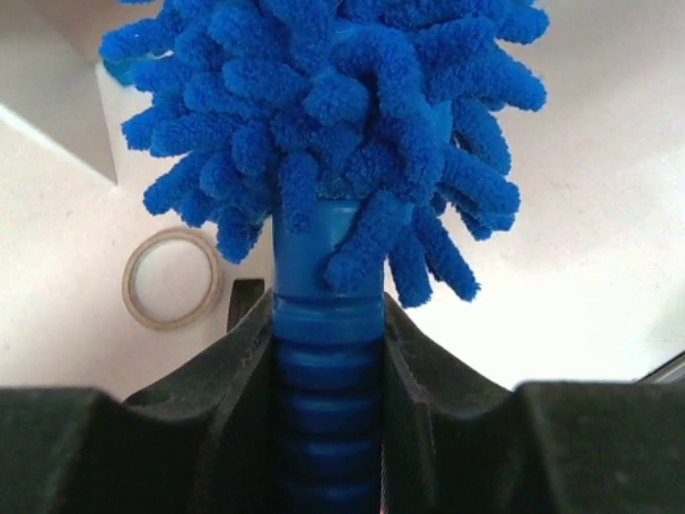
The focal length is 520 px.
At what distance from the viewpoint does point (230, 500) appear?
67mm

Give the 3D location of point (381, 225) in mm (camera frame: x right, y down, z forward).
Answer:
(8, -6, 102)

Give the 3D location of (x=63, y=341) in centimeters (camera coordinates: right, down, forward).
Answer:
(-25.4, 7.7, 46.7)

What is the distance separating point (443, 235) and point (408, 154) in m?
0.027

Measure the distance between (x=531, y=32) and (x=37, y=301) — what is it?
506mm

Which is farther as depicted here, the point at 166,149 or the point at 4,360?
the point at 4,360

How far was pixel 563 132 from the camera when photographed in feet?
1.486

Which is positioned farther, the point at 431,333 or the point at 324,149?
the point at 431,333

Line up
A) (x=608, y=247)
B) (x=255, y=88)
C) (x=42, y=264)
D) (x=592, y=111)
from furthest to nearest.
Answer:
(x=42, y=264), (x=592, y=111), (x=608, y=247), (x=255, y=88)

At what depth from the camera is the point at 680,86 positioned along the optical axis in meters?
0.449

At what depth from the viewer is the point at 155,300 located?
1.519 feet

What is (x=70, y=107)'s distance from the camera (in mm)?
459

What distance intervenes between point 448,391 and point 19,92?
430 millimetres

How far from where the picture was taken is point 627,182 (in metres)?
0.434

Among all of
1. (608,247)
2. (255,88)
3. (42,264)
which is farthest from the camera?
(42,264)

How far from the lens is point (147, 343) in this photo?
455 millimetres

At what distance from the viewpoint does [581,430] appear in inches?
1.36

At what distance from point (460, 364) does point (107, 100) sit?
0.545m

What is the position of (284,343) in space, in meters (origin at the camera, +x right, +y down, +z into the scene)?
(-0.012, 0.018, 0.110)

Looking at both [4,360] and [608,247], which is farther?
[4,360]

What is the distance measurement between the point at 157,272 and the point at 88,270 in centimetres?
7.1

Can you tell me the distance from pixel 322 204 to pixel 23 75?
407mm

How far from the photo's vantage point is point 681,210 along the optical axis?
0.422 meters
